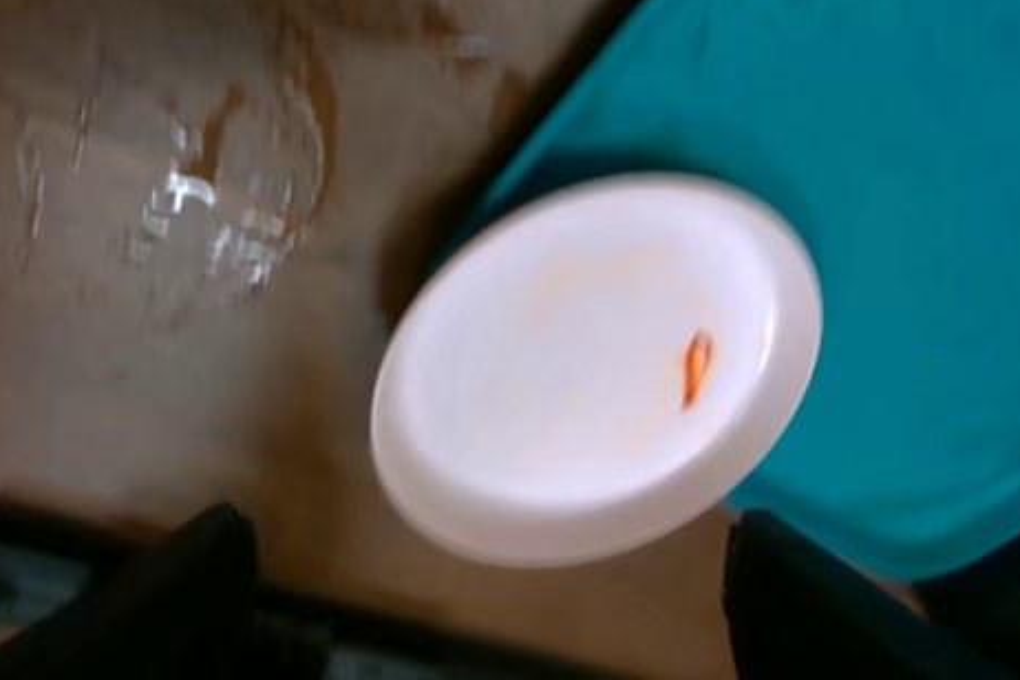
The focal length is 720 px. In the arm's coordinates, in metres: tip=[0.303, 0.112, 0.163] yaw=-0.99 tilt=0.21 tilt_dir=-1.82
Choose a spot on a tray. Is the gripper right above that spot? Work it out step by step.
Tray: at (954, 129)
Going straight down, the gripper lands at: (415, 89)
Offset right in the image ≈ 0.203 m
Offset up in the image ≈ -0.023 m
Image right, in the arm's axes = (cos(yaw), sin(yaw)) = (cos(-0.99), sin(-0.99)) = (0.549, -0.836)
Image up, in the arm's axes = (-sin(yaw), cos(yaw)) = (0.836, 0.549)
Move = offset right * image right + offset up * image up = 0.203 * (0.549, -0.836) + (-0.023) * (0.836, 0.549) = (0.092, -0.182) m
Target = tip + move = (0.303, 0.112) + (0.092, -0.182) = (0.395, -0.070) m
Distance to move = sqrt(0.092^2 + (-0.182)^2) = 0.204 m
Lined up (within 0.02 m)? 0.204 >= 0.02, so no
